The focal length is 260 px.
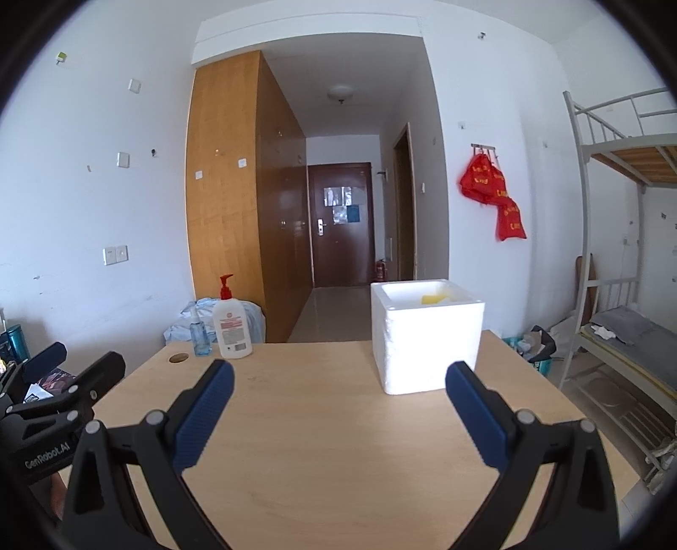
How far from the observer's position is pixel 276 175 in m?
2.130

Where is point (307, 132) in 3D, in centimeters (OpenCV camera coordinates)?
(-50.2, -242.4, 351.9)

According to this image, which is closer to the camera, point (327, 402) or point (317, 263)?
point (327, 402)

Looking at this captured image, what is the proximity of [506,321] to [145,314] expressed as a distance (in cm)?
244.9

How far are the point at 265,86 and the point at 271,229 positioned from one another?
1.242 metres

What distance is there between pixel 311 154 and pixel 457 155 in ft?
9.868

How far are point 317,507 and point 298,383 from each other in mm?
271

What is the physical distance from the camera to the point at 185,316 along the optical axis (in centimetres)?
153.2

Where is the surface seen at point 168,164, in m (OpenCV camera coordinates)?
(-1.167, -0.840, 1.341)

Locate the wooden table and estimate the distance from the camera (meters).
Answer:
[339, 457], 0.291 meters

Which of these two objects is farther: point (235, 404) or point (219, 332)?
point (219, 332)

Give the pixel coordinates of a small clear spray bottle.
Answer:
(199, 332)

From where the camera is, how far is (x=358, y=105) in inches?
103.08

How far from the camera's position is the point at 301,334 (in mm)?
2524

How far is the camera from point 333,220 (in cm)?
406.2

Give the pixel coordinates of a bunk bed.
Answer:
(626, 339)

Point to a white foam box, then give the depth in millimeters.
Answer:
[426, 336], 388 millimeters

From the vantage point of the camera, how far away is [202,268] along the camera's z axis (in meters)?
1.737

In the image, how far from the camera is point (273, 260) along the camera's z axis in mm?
2025

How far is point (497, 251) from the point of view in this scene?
1.553 meters

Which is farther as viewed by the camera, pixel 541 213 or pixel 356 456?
pixel 541 213
